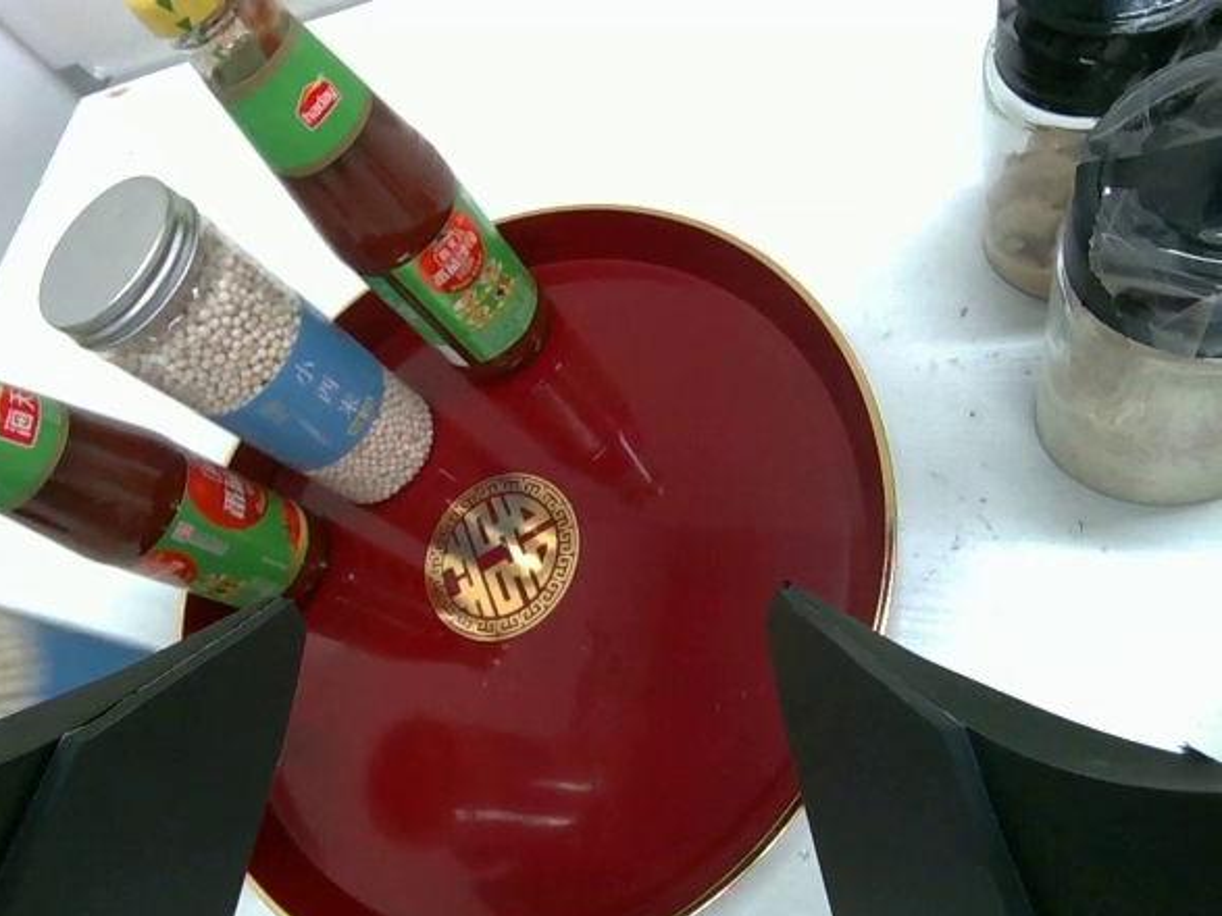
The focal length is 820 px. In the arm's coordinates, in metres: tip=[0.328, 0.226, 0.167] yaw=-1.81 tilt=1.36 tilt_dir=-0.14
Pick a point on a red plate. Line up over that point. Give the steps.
Red plate: pixel (506, 810)
Spot straight below the gripper: (740, 742)
Offset right in the picture ≈ -0.086 m
Offset up in the picture ≈ -0.015 m
Picture right, in the arm's axes = (cos(yaw), sin(yaw)) = (cos(-1.81), sin(-1.81)) = (-0.237, -0.972)
Picture up, in the arm's axes = (-sin(yaw), cos(yaw)) = (0.972, -0.237)
Move = offset right · picture right + offset up · picture up = -0.086 · (-0.237, -0.972) + (-0.015) · (0.972, -0.237) = (0.006, 0.087) m
Goal = tip + move = (0.328, 0.226) + (0.006, 0.087) = (0.334, 0.313) m
Length of the move = √(0.006² + 0.087²) = 0.087 m
Lined up already (within 0.02 m)? 0.087 ≥ 0.02, so no
